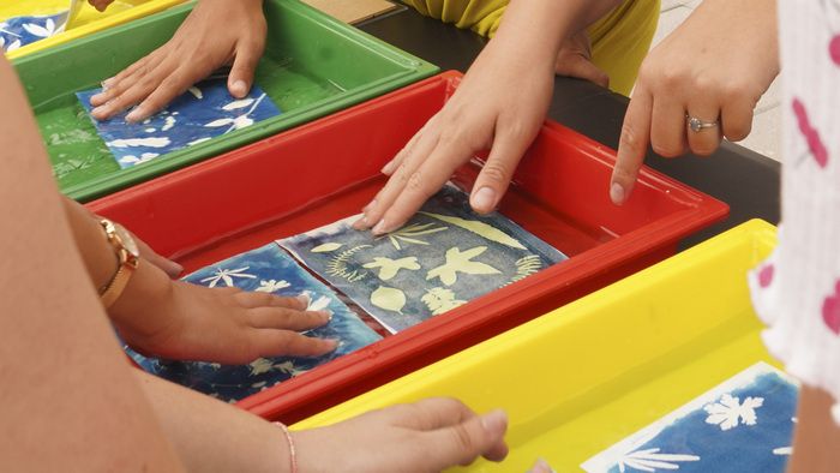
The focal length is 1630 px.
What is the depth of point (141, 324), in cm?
96.2
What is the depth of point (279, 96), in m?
1.315
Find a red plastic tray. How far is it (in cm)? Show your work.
Location: (353, 178)
Edges: (89, 207), (723, 216)
Size in the image = √((723 − 89)² + (216 − 207)²) = 634 px
True size ≈ 43.2 cm
Depth = focal length × true size ÷ size in the image = 1630 × 43.2 ÷ 634 = 111.1 cm
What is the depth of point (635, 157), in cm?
104.5
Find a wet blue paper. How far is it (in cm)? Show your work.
Location: (423, 261)
Edges: (283, 246), (562, 253)
Size in the image = √((562 − 283)² + (253 − 246)²) = 279 px
True size ≈ 18.5 cm
Depth = focal length × true size ÷ size in the image = 1630 × 18.5 ÷ 279 = 108.1 cm
